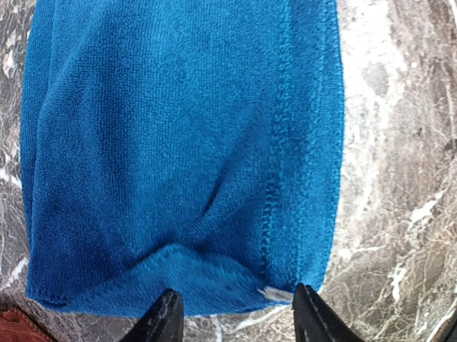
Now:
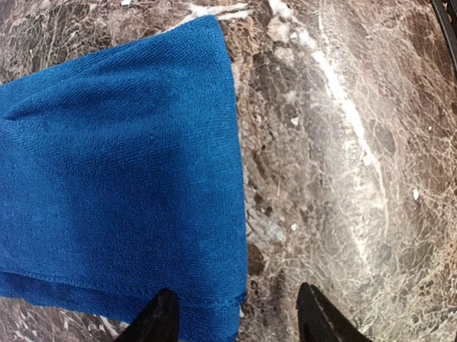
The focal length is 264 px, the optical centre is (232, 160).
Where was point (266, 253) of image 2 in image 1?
[391, 77]
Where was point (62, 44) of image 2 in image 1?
out of view
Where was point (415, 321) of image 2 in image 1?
out of view
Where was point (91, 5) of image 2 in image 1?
out of view
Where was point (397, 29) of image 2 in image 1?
out of view
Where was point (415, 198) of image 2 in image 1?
out of view
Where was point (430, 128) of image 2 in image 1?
out of view
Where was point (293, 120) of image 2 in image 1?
out of view
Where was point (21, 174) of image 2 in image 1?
out of view
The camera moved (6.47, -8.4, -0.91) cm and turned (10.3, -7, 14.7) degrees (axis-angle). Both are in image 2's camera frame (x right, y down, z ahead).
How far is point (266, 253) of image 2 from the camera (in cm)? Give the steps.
Match in image 1: (391, 77)
Lens distortion: too large to triangulate
Estimated depth: about 11.5 cm
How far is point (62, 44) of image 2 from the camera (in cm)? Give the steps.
Match in image 1: out of view, so can't triangulate
Estimated depth: about 12.8 cm
